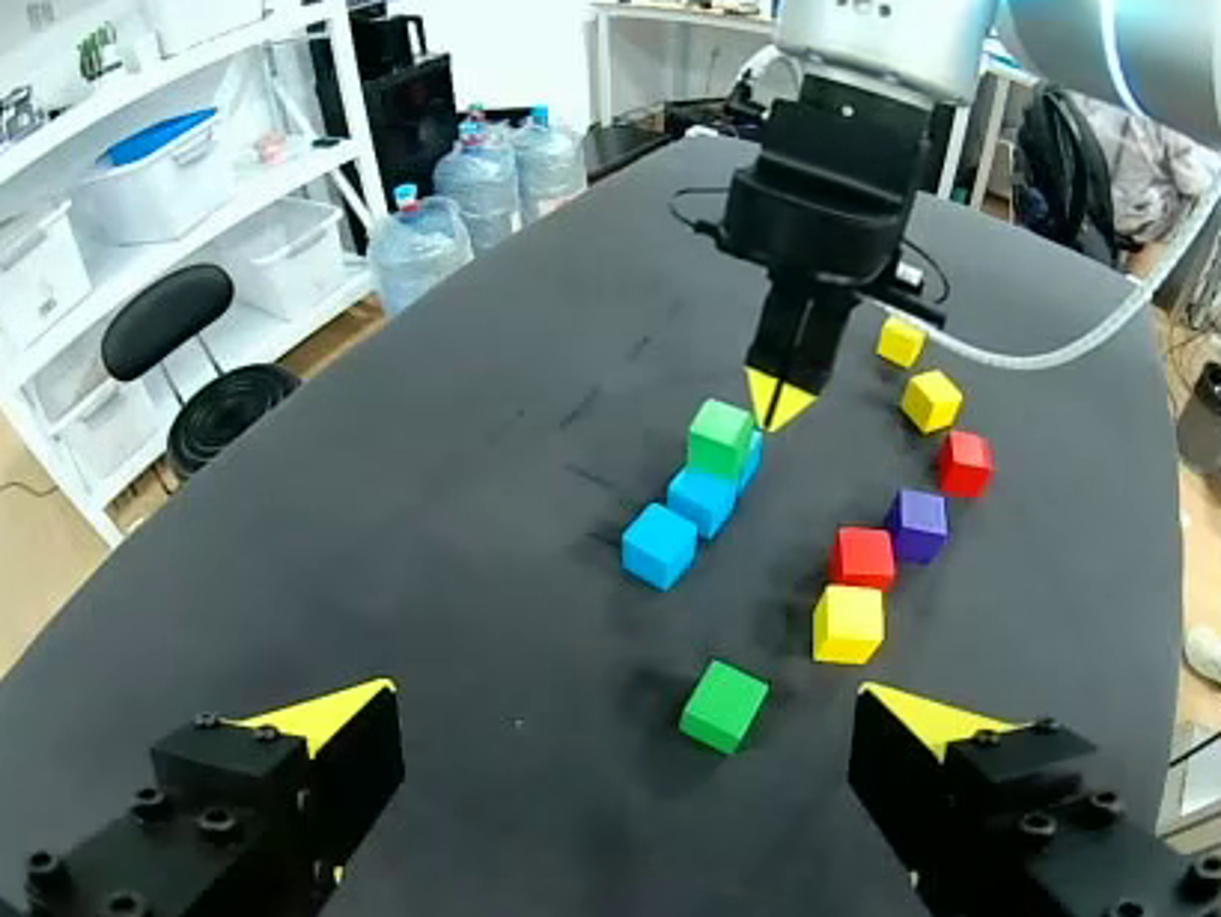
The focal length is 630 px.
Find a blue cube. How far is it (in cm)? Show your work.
Location: (659, 546)
Opposite edges: (641, 576), (678, 515)
Size in the image = √((678 - 641)² + (576 - 515)²) = 71 px
Real size ≈ 3.9 cm
Distance = focal length · real size / size in the image = 630 · 3.9 / 71 = 34.6 cm
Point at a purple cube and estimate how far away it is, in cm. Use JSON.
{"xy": [915, 522], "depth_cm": 33.2}
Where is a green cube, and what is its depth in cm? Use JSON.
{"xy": [725, 704], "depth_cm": 26.9}
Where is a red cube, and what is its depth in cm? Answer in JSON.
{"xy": [865, 552], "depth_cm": 32.1}
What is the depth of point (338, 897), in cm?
22.4
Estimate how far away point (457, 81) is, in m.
2.077
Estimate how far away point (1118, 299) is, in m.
0.568
